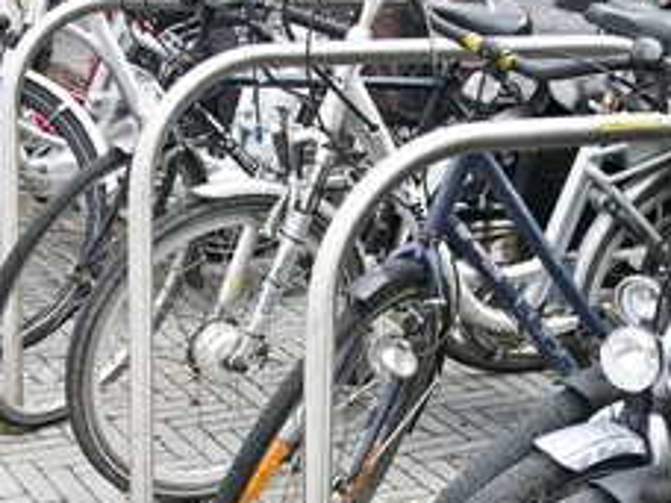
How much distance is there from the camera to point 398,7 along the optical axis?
4.86 meters

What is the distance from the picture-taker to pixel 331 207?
4.07m

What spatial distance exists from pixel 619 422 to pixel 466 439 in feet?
8.16

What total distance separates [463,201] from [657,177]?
105 centimetres

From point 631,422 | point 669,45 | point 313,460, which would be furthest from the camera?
point 669,45

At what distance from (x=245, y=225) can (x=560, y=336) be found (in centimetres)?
82

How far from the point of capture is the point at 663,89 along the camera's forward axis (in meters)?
3.89

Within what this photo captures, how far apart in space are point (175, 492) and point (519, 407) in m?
1.30

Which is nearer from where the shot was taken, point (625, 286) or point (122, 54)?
point (625, 286)

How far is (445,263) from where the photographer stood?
352 cm

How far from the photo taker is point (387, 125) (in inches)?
175

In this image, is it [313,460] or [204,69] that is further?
[204,69]

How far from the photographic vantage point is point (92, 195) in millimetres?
4647

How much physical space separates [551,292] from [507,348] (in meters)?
0.69

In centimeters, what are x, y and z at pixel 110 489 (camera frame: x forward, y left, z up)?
(459, 60, -64)

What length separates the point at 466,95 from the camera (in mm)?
4409

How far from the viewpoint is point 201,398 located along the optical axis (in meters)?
4.59

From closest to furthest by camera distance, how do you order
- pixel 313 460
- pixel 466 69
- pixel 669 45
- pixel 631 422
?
1. pixel 631 422
2. pixel 313 460
3. pixel 669 45
4. pixel 466 69

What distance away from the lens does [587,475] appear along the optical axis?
246 centimetres

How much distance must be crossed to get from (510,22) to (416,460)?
1378mm

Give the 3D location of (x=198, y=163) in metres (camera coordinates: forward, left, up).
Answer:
(4.51, 0.35, 0.23)

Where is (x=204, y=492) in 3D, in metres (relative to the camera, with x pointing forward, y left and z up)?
(4.48, 0.34, -0.63)

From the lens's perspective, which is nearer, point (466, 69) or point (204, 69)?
point (204, 69)
